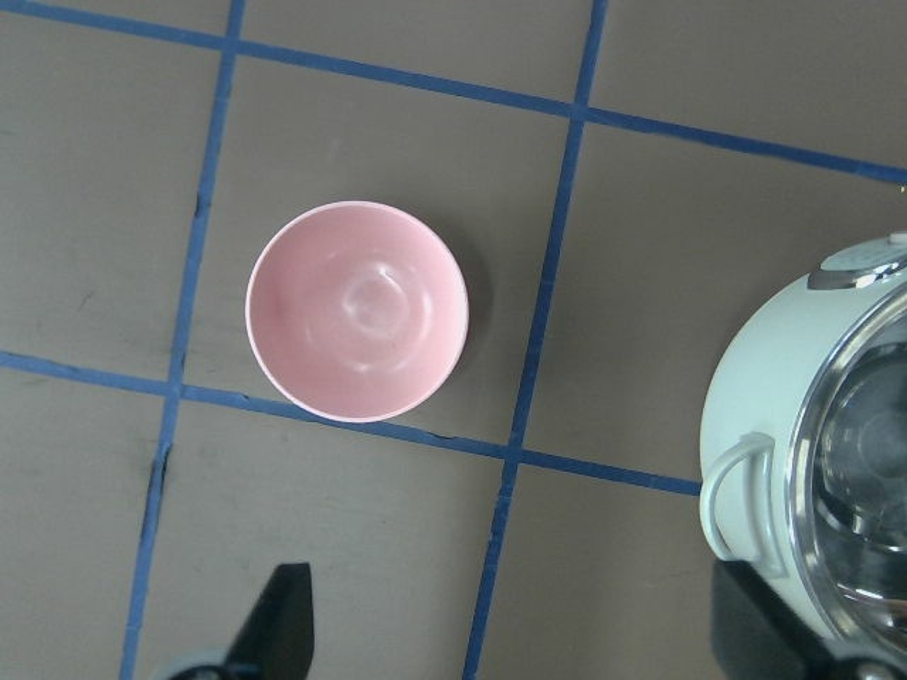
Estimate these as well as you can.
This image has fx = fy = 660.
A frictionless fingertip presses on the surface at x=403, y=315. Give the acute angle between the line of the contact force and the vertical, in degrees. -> 6
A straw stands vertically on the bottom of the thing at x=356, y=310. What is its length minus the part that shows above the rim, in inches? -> 1.8
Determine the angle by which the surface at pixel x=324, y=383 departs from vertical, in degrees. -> 31
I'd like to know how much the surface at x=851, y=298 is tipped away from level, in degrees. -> 79
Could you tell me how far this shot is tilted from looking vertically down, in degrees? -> 3
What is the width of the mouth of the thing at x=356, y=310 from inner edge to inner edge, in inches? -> 5.0
